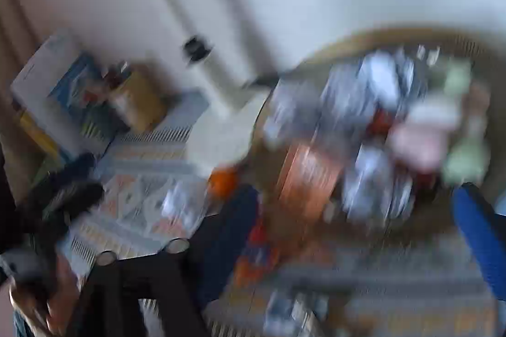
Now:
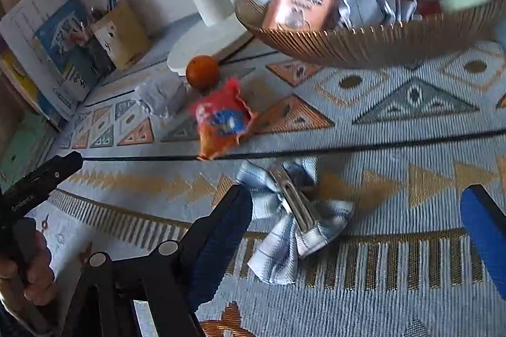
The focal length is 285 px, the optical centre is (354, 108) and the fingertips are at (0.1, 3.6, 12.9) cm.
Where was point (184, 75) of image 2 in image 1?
[206, 176]
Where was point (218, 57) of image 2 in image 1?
[236, 168]
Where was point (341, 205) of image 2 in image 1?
[343, 333]
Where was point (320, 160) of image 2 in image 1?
[330, 298]
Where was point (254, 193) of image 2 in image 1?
[283, 321]
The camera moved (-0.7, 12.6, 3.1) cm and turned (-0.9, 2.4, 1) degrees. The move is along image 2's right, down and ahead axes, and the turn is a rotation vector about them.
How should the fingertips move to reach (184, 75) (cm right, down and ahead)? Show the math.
Same point in image 1: (206, 176)
Lens distortion: too large to triangulate
Estimated depth ≈ 28.7 cm
Right of the camera ≈ -19.9 cm
Down from the camera ≈ -3.8 cm
From the fingertips = (right, down, depth) - fingertips = (-19.9, -3.8, 28.7) - (0.1, 3.6, 12.9) = (-20.0, -7.4, 15.8) cm
Would the fingertips close on that exact spot? no
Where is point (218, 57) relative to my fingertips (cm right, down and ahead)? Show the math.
Same point in image 1: (236, 168)
Lens distortion: too large to triangulate
Estimated depth ≈ 29.2 cm
Right of the camera ≈ -15.4 cm
Down from the camera ≈ -5.8 cm
From the fingertips = (right, down, depth) - fingertips = (-15.4, -5.8, 29.2) - (0.1, 3.6, 12.9) = (-15.5, -9.4, 16.3) cm
Would the fingertips close on that exact spot? no
